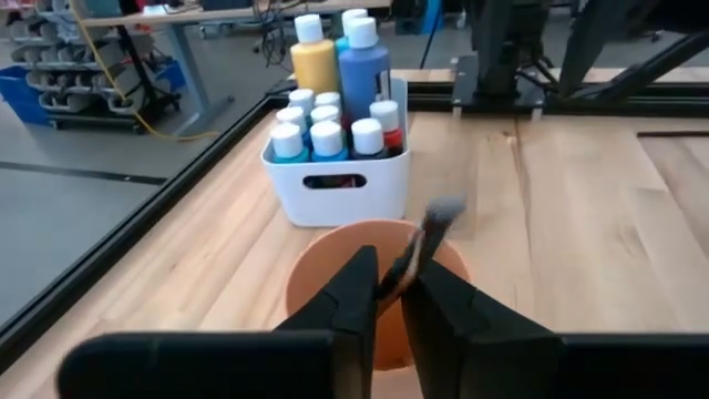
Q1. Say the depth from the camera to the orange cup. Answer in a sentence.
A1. From where the picture was taken, the orange cup is about 17.0 cm away.

